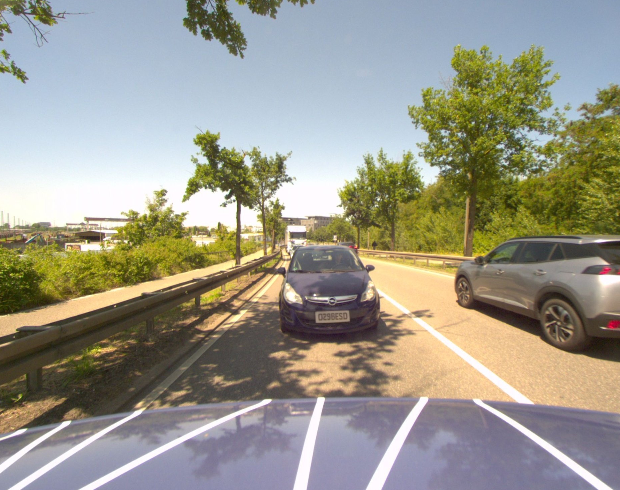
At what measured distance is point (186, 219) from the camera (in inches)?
786

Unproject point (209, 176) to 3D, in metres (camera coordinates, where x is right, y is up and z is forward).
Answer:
(-4.14, 2.84, 12.86)

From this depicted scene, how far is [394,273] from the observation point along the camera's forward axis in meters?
15.2

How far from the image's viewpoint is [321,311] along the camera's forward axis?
4.54 metres

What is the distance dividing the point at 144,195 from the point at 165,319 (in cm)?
1772

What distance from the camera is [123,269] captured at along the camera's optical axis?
10.4 metres

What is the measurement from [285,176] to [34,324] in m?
22.3

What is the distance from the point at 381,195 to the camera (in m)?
26.5

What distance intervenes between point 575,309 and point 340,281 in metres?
3.17

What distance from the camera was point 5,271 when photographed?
21.6ft

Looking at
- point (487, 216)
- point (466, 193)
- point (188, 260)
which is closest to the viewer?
point (466, 193)

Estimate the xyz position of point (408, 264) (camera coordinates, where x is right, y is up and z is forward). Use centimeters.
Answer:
(618, -123, 1875)

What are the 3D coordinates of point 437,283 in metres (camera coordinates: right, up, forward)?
(4.78, -1.43, 11.17)

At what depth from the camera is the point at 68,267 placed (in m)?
8.65

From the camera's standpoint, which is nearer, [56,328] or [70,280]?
[56,328]

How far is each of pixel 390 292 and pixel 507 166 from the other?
11.1m

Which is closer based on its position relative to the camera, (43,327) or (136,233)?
(43,327)

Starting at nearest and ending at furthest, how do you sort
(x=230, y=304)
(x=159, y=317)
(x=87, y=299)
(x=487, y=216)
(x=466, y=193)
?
(x=159, y=317) → (x=230, y=304) → (x=87, y=299) → (x=466, y=193) → (x=487, y=216)

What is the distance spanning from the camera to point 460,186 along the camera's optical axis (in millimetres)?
13790

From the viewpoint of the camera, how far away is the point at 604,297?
3.30 meters

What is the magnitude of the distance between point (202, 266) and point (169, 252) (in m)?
3.06

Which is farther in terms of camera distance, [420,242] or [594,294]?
[420,242]

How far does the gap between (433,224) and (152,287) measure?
32.3 m
